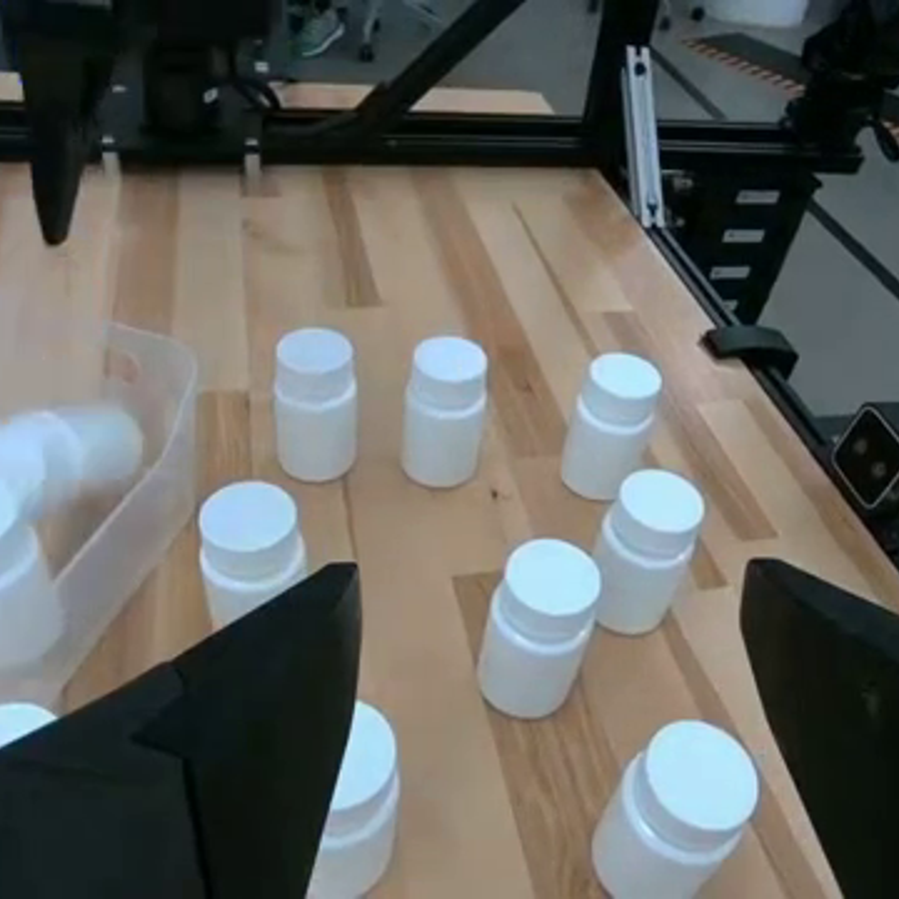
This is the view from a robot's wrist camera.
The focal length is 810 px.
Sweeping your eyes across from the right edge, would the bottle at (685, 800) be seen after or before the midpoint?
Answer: Before.
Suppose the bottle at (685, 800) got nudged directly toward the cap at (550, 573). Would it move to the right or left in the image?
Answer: Left.
